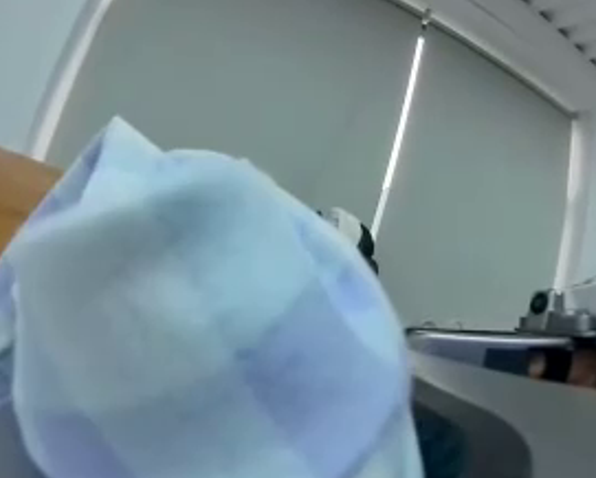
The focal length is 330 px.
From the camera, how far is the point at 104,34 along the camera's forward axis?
123.2 centimetres

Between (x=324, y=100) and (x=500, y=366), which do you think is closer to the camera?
(x=500, y=366)

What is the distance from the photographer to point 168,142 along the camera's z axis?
1.403 metres

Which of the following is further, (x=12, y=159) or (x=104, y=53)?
(x=104, y=53)

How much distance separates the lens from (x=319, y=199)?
5.396 ft

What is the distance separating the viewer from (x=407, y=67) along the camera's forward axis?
1680 millimetres

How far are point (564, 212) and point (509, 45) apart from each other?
1368 mm

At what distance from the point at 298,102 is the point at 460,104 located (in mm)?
1059

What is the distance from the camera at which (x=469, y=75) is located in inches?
71.14

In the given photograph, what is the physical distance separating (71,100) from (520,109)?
273.3 centimetres

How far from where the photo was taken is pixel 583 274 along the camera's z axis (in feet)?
6.893

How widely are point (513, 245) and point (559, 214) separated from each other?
59.8 centimetres

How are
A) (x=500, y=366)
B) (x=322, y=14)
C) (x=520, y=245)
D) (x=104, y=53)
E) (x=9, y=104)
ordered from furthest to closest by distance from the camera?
(x=520, y=245), (x=322, y=14), (x=104, y=53), (x=9, y=104), (x=500, y=366)

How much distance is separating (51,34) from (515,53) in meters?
2.667

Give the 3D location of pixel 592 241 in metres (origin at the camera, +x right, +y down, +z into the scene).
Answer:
(2.257, 0.120, 2.105)

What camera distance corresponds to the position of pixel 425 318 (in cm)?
191.8

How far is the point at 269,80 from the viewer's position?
4.869 feet

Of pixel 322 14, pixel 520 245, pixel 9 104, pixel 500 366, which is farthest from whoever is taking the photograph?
pixel 520 245

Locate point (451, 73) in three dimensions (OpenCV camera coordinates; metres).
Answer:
(0.964, -0.984, 1.766)

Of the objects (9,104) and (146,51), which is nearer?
(9,104)

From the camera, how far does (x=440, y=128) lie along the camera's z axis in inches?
70.58

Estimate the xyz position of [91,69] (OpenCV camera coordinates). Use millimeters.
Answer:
(-968, -747, 1248)

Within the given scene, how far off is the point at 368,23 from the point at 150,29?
1174 millimetres
